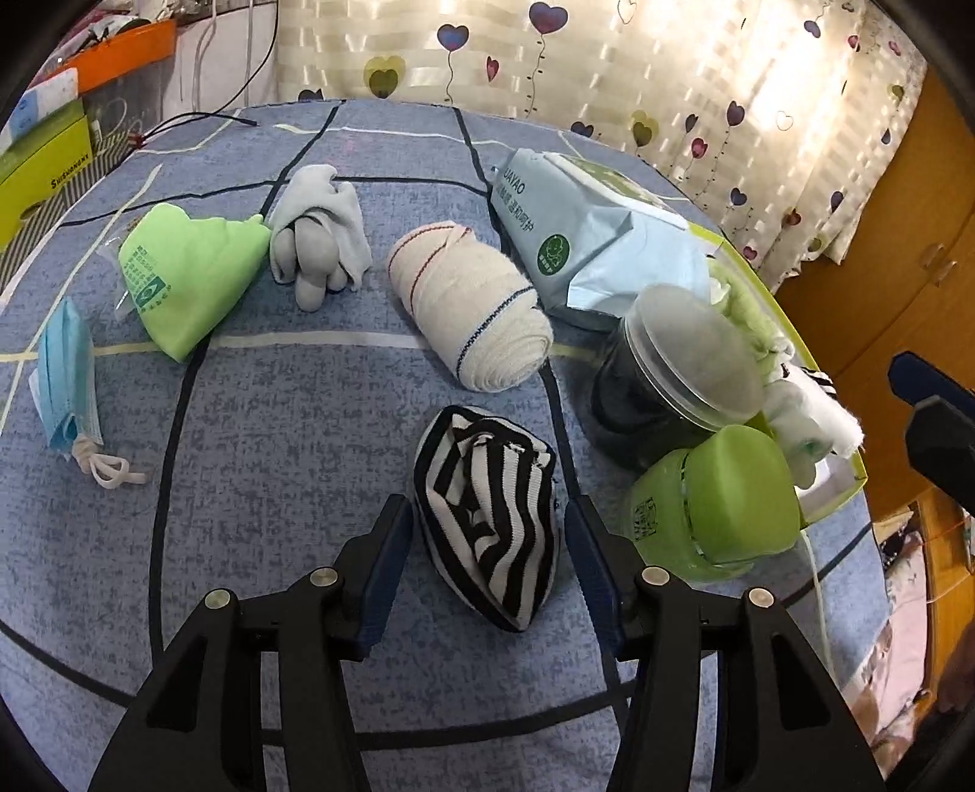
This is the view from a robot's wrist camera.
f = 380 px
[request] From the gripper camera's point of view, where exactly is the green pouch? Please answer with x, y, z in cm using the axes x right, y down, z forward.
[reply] (-15.2, -6.8, 13.5)
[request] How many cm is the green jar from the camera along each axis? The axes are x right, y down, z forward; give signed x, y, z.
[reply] (7.1, 2.9, 9.4)
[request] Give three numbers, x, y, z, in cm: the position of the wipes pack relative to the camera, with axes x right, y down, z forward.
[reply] (5.1, -8.8, 16.9)
